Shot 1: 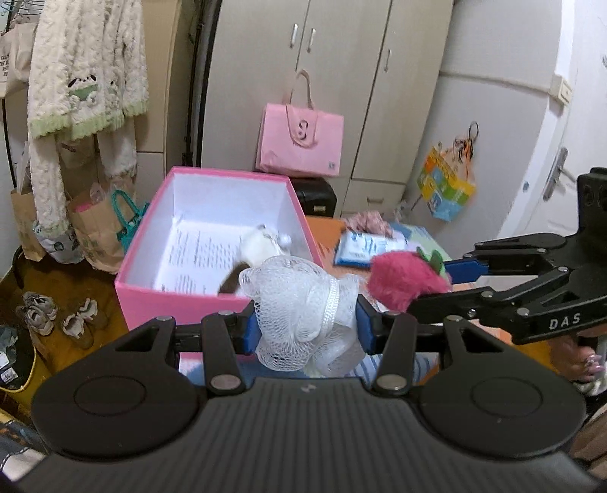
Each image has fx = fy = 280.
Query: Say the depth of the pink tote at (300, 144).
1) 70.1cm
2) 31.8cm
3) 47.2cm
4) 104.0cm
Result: 4) 104.0cm
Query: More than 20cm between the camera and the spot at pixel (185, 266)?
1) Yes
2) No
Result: 1) Yes
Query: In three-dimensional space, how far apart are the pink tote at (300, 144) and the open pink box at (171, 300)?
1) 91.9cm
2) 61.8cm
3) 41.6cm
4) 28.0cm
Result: 1) 91.9cm
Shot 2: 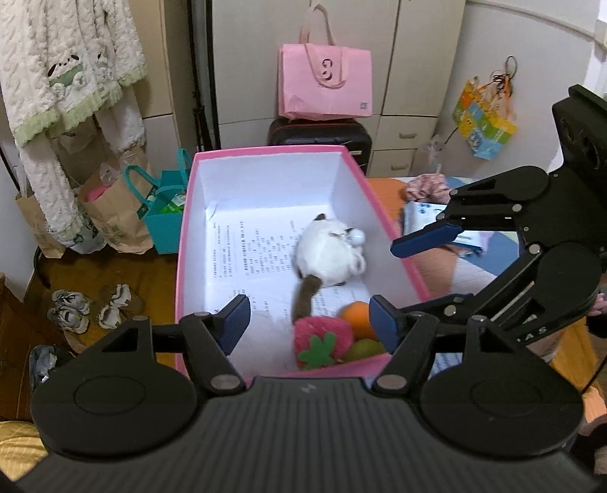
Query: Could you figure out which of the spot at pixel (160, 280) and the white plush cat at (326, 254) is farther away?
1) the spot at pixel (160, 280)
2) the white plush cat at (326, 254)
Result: 1) the spot at pixel (160, 280)
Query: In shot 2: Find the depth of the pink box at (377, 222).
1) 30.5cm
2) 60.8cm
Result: 1) 30.5cm
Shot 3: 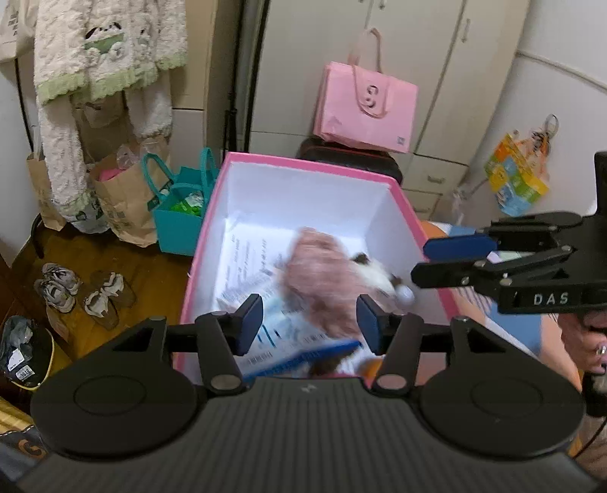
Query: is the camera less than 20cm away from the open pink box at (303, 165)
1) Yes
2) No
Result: 2) No
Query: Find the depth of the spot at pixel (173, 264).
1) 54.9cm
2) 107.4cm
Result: 2) 107.4cm
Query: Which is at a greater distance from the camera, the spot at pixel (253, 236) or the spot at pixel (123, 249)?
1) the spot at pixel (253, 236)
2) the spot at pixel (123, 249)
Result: 2) the spot at pixel (123, 249)
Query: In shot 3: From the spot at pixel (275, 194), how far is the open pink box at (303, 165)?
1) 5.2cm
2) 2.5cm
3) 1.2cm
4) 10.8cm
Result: 1) 5.2cm
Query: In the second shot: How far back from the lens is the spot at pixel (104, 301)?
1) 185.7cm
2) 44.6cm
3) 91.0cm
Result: 3) 91.0cm
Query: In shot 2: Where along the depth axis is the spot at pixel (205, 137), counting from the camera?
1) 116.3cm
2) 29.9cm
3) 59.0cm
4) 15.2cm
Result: 1) 116.3cm
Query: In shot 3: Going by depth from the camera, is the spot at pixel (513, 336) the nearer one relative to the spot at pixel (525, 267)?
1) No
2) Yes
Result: 1) No
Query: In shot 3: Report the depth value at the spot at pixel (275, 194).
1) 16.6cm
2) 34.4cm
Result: 2) 34.4cm
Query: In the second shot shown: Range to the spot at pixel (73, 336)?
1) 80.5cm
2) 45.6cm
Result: 1) 80.5cm
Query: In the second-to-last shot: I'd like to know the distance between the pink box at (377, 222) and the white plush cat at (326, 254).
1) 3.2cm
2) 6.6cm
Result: 2) 6.6cm
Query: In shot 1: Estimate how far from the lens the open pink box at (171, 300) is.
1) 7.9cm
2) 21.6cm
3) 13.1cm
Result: 2) 21.6cm
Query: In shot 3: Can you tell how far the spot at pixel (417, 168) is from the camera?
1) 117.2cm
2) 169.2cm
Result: 1) 117.2cm
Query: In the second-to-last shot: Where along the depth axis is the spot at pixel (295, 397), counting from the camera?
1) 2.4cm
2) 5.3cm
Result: 2) 5.3cm
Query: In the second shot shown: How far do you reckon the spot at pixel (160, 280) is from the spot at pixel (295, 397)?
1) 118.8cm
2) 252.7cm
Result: 1) 118.8cm
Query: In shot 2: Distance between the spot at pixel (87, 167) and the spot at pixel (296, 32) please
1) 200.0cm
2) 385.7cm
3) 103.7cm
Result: 3) 103.7cm
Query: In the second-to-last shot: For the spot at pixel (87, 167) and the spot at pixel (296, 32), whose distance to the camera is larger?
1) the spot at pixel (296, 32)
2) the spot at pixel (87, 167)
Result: 2) the spot at pixel (87, 167)
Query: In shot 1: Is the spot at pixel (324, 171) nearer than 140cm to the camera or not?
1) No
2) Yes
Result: 2) Yes
